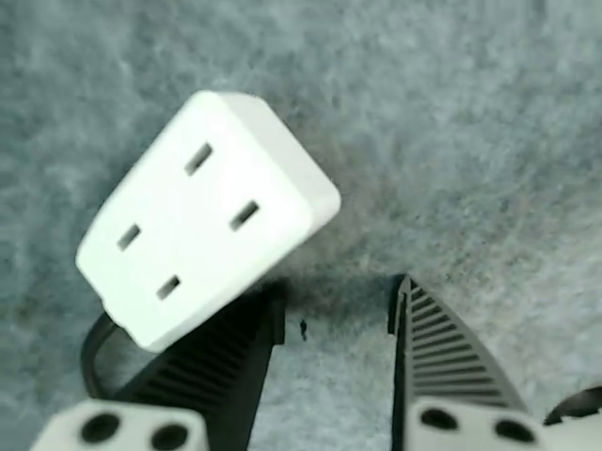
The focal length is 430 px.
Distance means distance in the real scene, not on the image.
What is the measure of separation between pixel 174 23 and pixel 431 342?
0.093 m

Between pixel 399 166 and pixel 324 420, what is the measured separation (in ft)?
0.336

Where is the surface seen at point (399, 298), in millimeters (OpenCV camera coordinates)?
(30, 22, 120)

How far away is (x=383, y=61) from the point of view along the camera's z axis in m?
0.099

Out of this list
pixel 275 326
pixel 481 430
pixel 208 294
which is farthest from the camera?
pixel 275 326

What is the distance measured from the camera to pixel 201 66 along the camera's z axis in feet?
0.322

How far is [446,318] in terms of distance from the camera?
110 millimetres

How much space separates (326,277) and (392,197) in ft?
0.100

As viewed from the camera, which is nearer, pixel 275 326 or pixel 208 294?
pixel 208 294

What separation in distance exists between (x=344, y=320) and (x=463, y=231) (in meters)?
0.045

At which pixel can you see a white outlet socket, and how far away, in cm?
[202,216], 9.1 cm

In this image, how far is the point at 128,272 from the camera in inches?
3.96

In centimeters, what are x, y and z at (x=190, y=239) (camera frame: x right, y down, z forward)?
(-2.2, 0.4, 9.3)

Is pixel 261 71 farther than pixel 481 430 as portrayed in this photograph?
Yes

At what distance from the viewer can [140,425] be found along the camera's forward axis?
0.071 metres

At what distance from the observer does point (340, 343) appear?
0.458 feet

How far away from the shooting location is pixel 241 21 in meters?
0.094

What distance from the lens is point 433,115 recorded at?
106 mm
